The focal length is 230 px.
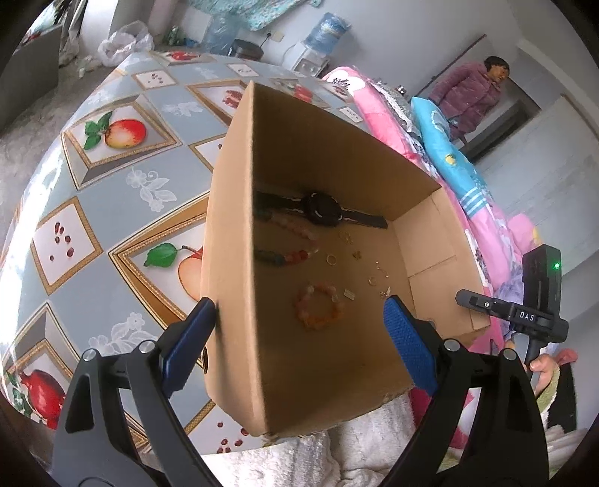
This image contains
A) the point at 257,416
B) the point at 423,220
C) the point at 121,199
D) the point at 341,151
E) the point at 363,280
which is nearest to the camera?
the point at 257,416

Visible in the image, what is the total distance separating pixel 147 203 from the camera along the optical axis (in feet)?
0.579

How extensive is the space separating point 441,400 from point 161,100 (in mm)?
386

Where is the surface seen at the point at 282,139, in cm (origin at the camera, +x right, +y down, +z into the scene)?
(-1.8, -9.6, 20.7)

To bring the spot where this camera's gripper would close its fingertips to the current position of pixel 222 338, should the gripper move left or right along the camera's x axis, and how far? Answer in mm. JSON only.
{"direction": "left", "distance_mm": 37}

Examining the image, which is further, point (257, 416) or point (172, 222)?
point (172, 222)

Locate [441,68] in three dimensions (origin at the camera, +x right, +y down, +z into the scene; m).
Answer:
(1.614, -1.948, 1.693)

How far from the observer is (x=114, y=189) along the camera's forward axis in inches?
6.27

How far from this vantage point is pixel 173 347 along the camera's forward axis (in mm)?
68

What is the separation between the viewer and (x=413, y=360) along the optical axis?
0.249ft

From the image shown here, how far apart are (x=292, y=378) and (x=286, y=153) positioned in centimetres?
21.4

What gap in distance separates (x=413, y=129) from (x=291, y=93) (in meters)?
0.512

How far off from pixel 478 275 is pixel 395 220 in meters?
0.176

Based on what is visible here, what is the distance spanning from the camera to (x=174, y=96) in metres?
0.251

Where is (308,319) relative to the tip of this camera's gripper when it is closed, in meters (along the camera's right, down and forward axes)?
(0.008, 0.042, 0.080)

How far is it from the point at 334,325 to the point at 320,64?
210.5cm

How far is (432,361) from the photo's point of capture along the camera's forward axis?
0.064m

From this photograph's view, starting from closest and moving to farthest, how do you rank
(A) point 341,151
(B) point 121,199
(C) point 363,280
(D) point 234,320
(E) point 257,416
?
(E) point 257,416, (D) point 234,320, (B) point 121,199, (A) point 341,151, (C) point 363,280

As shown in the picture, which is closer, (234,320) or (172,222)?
(234,320)

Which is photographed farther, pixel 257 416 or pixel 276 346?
pixel 276 346

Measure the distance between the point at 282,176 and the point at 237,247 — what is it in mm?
179

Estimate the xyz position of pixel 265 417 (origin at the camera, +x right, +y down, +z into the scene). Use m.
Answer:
(-0.013, 0.066, 0.065)

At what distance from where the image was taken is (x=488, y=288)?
20.03 inches

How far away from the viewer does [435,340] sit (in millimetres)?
73

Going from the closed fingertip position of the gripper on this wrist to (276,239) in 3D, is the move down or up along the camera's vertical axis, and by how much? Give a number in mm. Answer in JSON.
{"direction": "up", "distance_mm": 34}

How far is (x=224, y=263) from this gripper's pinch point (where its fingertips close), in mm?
50

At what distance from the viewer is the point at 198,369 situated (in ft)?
0.464
